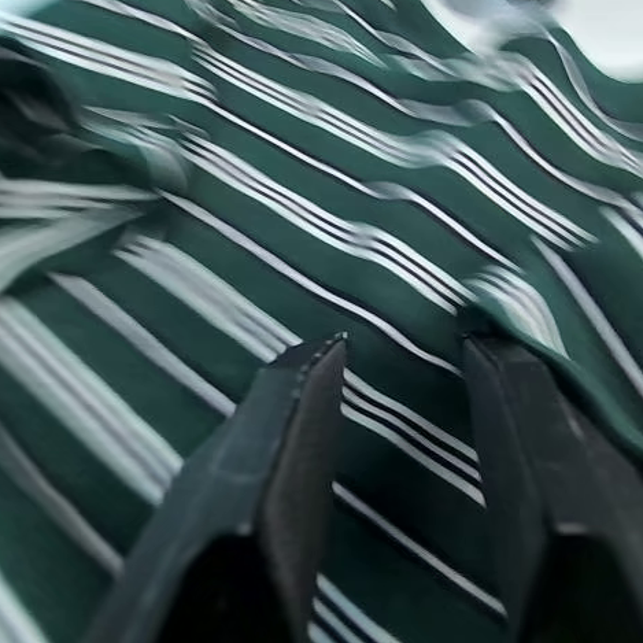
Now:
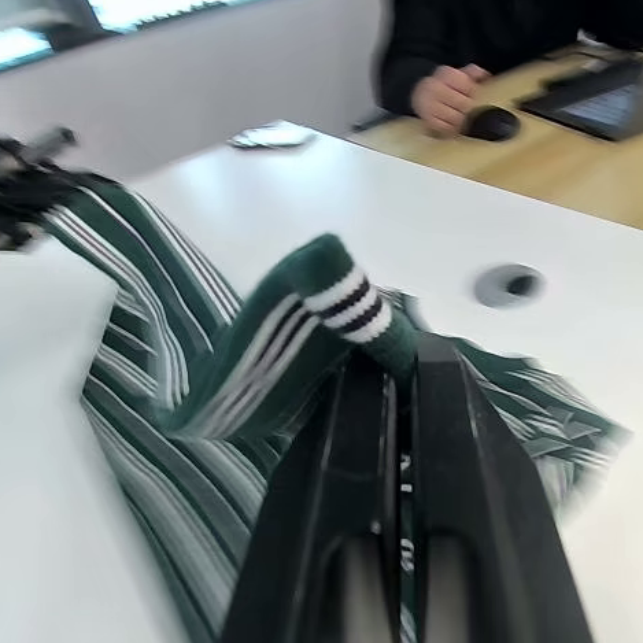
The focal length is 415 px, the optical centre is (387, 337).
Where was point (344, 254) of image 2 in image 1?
moved
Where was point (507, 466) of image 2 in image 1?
on the gripper
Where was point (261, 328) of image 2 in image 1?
moved
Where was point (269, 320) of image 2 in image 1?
moved
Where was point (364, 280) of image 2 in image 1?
moved
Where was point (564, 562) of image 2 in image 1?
on the gripper
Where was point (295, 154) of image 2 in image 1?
out of view
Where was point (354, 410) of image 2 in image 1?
on the gripper
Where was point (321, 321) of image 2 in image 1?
moved
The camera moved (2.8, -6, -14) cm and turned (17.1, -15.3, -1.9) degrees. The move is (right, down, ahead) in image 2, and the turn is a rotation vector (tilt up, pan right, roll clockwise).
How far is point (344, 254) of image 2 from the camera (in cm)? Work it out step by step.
In image 1: it moved, so can't triangulate
Depth by eye ~ 6.8 cm
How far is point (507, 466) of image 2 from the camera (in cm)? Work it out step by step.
In image 1: it moves with the camera, so can't triangulate
Depth by eye ~ 6.1 cm
